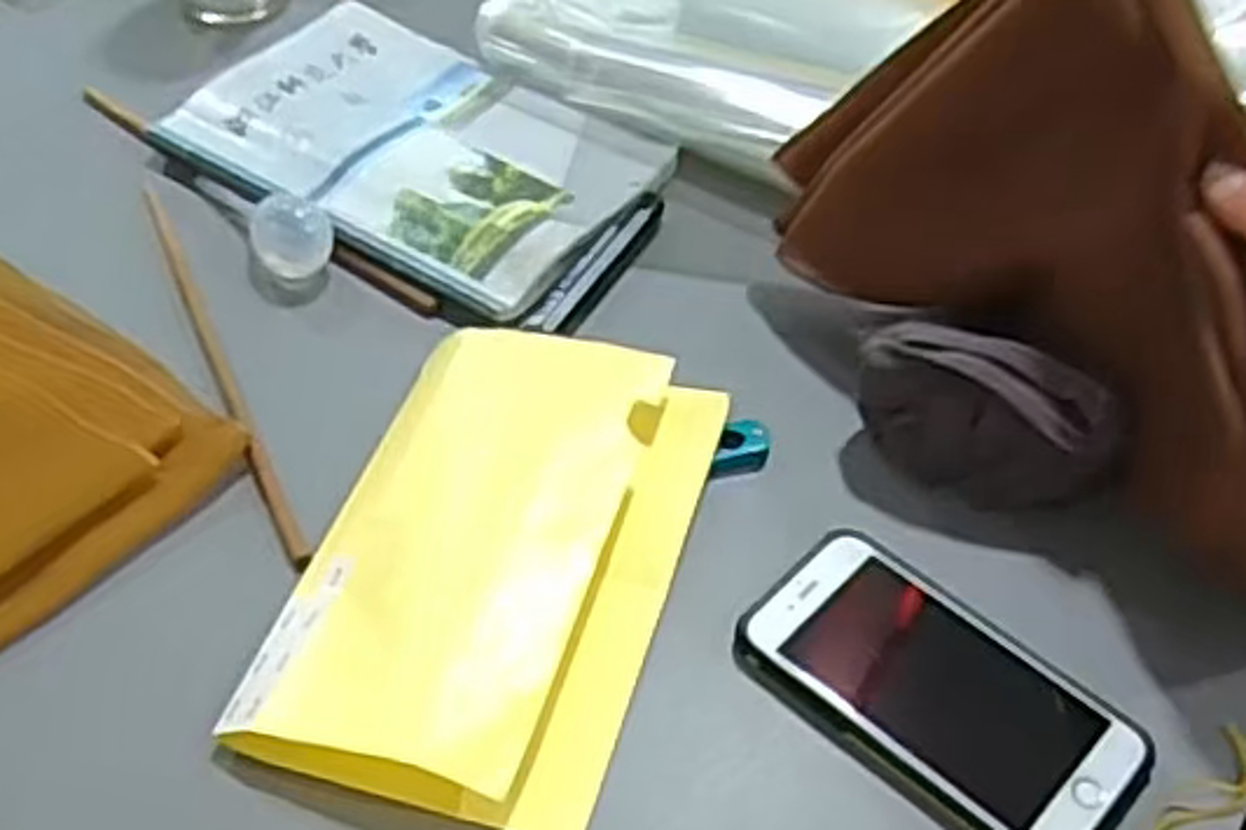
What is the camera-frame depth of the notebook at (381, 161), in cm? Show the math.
Edge pixels: (150, 128), (675, 158)
True size parallel to the image plane ~ 24.9 cm
Size in the image = sqrt((675 - 150)**2 + (158 - 128)**2) = 526 px
Focal length ~ 1360 px
Distance from the camera = focal length * true size / size in the image = 1360 * 24.9 / 526 = 64.4 cm
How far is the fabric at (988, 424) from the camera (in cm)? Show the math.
Edge pixels: (857, 383), (1119, 455)
True size parallel to the image plane ~ 10.4 cm
Size in the image = sqrt((1119 - 857)**2 + (455 - 383)**2) = 272 px
Distance from the camera = focal length * true size / size in the image = 1360 * 10.4 / 272 = 52.0 cm
